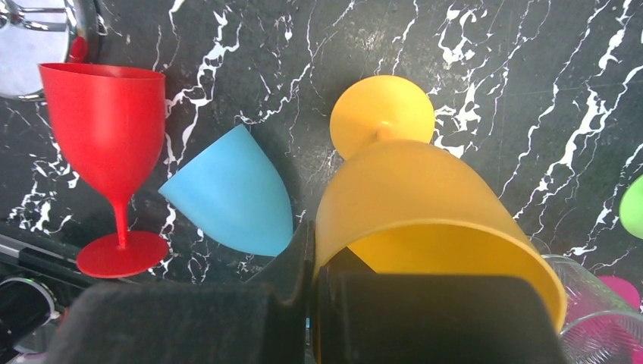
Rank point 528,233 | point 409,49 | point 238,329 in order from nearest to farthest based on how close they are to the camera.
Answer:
point 238,329, point 409,49, point 528,233

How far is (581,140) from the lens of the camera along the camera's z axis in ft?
0.920

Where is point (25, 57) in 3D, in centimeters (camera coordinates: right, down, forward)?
(-24.8, -10.7, 27.2)

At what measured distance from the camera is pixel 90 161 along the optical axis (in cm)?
24.6

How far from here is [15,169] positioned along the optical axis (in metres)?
0.333

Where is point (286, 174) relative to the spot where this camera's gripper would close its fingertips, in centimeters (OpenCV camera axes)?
(-2.6, -2.8, 16.2)

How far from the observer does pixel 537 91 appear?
10.63 inches

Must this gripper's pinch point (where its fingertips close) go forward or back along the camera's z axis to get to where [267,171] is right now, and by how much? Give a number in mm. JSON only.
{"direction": "forward", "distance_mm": 109}

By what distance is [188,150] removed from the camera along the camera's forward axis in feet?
1.021

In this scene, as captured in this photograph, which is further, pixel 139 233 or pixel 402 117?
pixel 139 233

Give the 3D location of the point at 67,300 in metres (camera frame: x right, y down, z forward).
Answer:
(-0.296, 0.134, 0.378)

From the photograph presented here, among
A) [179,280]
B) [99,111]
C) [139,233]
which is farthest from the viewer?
[179,280]

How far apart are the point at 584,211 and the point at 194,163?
0.343 m

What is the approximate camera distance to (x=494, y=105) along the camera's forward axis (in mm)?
276

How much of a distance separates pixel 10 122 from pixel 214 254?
23.3 centimetres

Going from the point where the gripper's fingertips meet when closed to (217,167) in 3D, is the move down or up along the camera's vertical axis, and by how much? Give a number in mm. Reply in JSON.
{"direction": "up", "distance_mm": 30}

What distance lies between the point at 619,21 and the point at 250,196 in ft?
1.017

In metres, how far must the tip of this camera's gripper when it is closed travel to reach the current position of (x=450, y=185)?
0.068

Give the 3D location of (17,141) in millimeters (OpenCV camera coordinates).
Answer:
(-301, -43, 322)

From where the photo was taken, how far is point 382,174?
0.381ft

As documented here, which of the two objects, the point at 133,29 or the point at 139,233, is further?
the point at 139,233

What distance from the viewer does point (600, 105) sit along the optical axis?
270 mm

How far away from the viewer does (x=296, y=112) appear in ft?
0.956

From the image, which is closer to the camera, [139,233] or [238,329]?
[238,329]

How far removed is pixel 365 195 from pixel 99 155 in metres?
0.227

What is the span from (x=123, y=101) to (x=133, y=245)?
150 mm

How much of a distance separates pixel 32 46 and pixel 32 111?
2.82 inches
